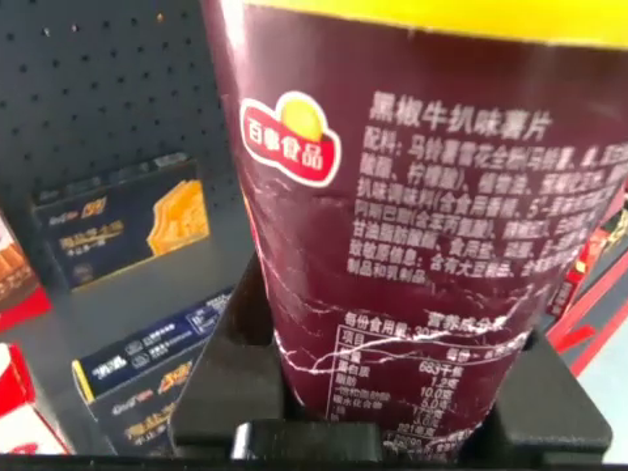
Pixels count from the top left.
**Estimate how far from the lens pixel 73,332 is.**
Around 420 millimetres.

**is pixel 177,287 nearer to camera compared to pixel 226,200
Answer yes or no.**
Yes.

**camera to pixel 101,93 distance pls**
Looks like 413 millimetres.

